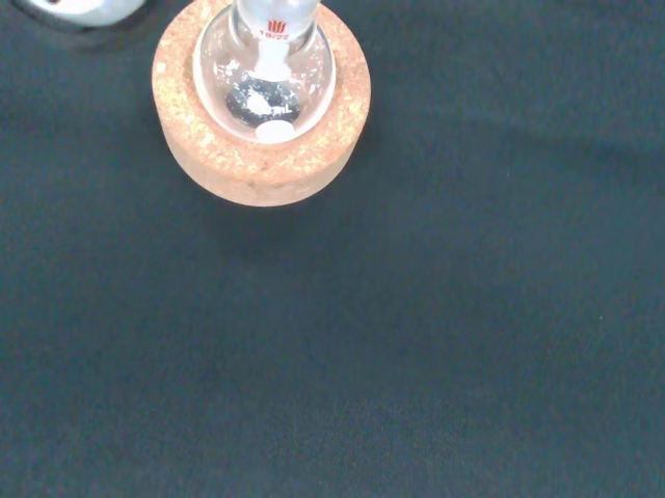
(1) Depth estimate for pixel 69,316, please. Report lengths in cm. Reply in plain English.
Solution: The z-distance from the camera to pixel 69,316 is 22.6 centimeters.
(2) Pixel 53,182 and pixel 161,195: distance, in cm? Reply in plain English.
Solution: Between pixel 53,182 and pixel 161,195, the distance is 3.9 centimeters.
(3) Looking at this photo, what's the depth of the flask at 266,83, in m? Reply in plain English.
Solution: From the viewpoint of this photo, the flask at 266,83 is 0.214 meters away.
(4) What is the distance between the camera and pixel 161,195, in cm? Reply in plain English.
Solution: The z-distance from the camera to pixel 161,195 is 24.2 centimeters.
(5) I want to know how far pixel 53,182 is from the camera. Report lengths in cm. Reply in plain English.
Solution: Pixel 53,182 appears at a camera distance of 23.6 centimeters.
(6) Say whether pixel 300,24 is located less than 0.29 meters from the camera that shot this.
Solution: Yes.
